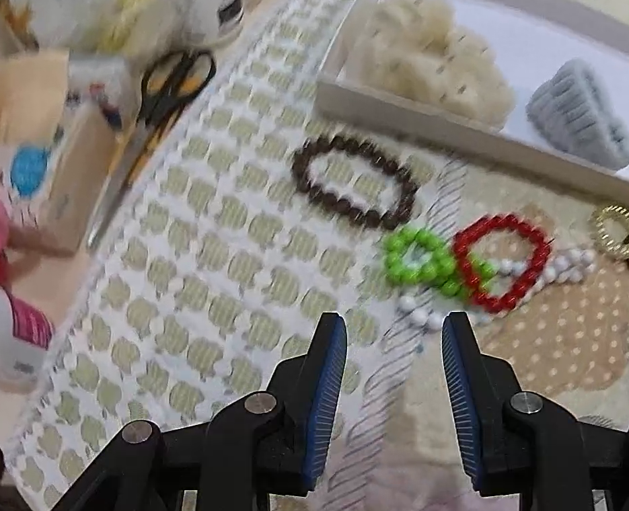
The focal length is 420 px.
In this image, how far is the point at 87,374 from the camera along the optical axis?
7.95 inches

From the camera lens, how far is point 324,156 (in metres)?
0.250

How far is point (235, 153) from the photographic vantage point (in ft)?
0.818

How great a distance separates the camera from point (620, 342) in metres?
0.195

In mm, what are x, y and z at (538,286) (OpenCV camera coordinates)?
(122, 19, 204)

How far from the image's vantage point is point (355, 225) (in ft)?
0.762

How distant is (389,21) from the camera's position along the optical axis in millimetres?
243

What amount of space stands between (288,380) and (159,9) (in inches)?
11.50

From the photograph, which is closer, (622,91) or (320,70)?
(320,70)

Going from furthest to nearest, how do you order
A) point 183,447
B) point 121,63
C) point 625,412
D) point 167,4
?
point 167,4 → point 121,63 → point 625,412 → point 183,447

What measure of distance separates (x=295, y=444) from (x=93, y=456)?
175 mm

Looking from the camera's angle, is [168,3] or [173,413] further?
[168,3]

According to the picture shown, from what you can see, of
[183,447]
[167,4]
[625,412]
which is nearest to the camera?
[183,447]

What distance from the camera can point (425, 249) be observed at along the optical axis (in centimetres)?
22.0

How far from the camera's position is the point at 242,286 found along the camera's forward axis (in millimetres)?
221

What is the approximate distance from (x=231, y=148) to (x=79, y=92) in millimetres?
121

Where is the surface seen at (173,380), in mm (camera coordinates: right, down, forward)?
(-76, 66, 202)

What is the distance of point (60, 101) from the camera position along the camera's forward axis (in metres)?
0.197

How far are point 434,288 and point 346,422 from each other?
85mm

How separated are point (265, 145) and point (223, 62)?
0.293ft

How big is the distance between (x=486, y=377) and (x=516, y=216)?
0.170 metres

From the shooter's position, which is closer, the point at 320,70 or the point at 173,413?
the point at 173,413

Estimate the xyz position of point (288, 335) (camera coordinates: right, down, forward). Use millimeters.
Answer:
(-14, 41, 210)
